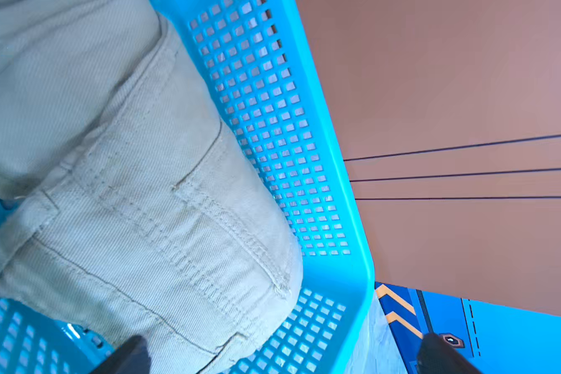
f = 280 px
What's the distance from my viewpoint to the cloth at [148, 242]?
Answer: 0.168 metres
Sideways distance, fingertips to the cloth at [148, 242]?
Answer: 0.083 metres left
